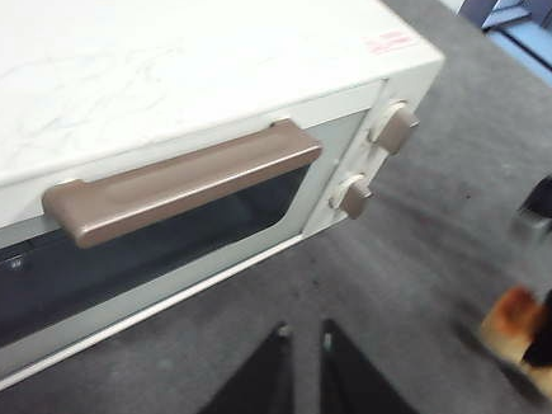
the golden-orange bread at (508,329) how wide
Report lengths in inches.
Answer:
~1.4 inches.
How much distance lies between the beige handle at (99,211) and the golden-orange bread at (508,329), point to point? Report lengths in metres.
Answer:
~0.355 metres.
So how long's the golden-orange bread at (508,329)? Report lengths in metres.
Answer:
~0.058 metres.
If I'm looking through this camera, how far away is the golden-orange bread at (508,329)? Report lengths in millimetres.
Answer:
~464 millimetres.
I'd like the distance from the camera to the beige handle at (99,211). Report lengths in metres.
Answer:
~0.224 metres.
